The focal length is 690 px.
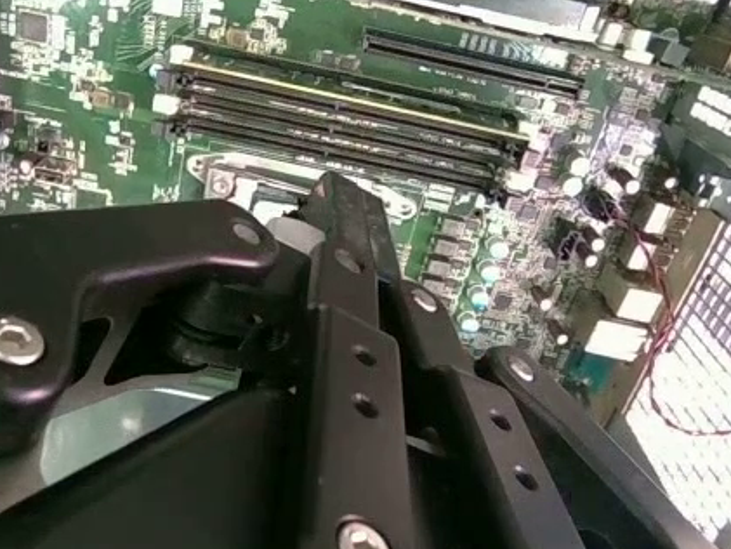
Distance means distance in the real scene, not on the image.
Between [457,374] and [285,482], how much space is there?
0.04 metres

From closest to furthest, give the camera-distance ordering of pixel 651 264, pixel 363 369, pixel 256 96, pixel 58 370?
pixel 58 370
pixel 363 369
pixel 256 96
pixel 651 264

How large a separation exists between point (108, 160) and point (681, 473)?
268 millimetres

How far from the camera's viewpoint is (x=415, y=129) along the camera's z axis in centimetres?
29.2

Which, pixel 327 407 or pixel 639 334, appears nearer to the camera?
pixel 327 407

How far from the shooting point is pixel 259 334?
11.2 centimetres

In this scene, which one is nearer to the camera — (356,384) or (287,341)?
(356,384)

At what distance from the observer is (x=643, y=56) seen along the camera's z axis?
8.51 inches

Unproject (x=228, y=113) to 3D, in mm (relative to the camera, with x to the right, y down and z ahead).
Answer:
(-58, -68, 285)

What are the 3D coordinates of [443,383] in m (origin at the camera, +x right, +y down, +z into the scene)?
(0.011, 0.016, 0.104)

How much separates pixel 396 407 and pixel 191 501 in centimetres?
3.0

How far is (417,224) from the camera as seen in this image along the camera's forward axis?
0.32 meters

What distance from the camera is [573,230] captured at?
1.020 feet

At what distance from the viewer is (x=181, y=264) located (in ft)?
0.32

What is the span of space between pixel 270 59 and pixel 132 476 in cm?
23.4

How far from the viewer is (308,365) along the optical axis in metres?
0.09

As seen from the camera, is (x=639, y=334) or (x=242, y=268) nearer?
(x=242, y=268)

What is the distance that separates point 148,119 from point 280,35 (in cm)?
6.7

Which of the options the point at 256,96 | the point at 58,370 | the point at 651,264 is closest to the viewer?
the point at 58,370

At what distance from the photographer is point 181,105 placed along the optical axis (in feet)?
0.90

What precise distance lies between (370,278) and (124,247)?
4.5cm

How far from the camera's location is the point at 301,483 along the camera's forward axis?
0.07m

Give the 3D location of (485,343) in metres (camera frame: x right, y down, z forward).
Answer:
(0.058, 0.034, 0.350)
